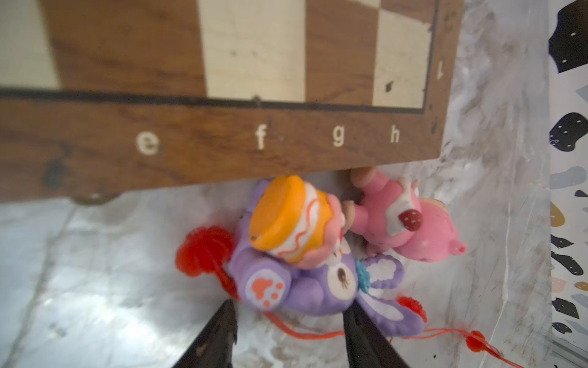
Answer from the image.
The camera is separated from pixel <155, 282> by 8 centimeters.
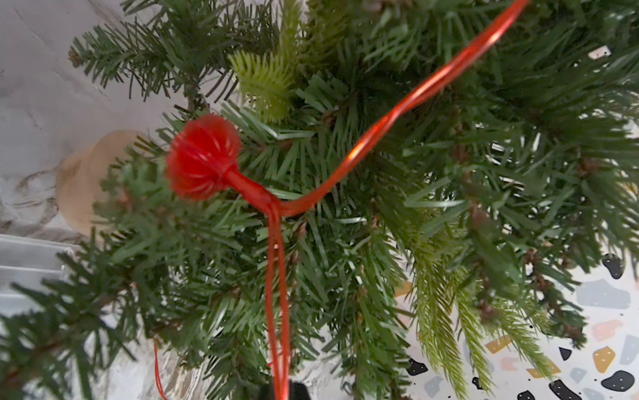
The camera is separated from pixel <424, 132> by 11 centimeters.
